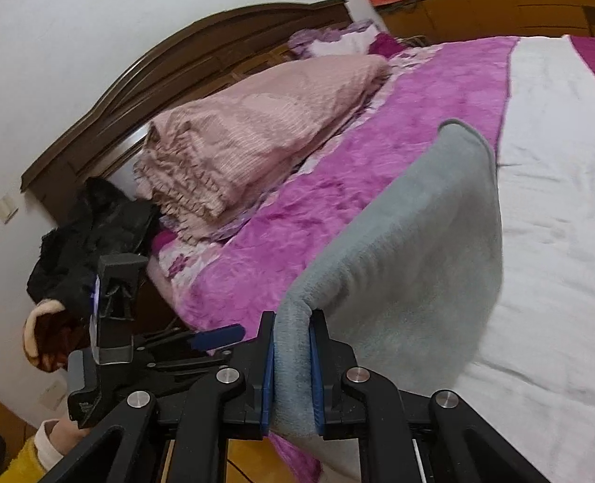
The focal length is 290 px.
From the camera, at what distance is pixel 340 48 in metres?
1.285

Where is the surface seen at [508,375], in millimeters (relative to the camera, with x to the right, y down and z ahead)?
(170, 107, 168)

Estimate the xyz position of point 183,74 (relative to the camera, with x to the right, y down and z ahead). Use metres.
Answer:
(-0.483, -0.718, 1.027)

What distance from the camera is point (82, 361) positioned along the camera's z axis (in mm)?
148

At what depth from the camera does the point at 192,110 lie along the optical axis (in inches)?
28.65

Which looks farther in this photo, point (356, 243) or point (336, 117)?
point (336, 117)

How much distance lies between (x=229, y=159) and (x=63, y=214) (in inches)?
29.52

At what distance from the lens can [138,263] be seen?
159 millimetres

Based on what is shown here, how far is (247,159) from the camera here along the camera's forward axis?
58.2 centimetres

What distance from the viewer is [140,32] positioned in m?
0.863

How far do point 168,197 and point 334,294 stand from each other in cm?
76.9

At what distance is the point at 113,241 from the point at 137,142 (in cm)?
42.7

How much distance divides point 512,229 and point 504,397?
0.195m

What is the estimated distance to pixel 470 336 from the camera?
0.616ft

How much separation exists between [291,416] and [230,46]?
1.474m

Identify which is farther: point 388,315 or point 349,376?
point 388,315

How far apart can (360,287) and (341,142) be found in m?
0.631

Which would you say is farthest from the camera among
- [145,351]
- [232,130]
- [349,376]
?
[232,130]

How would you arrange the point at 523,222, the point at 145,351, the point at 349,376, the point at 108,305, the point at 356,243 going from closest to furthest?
1. the point at 349,376
2. the point at 356,243
3. the point at 108,305
4. the point at 145,351
5. the point at 523,222

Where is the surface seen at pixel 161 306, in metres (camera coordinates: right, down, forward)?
(-0.417, 0.200, 0.805)

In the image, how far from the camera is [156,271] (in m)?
0.698

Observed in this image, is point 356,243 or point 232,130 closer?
point 356,243

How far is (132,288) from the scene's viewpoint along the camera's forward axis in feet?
0.513
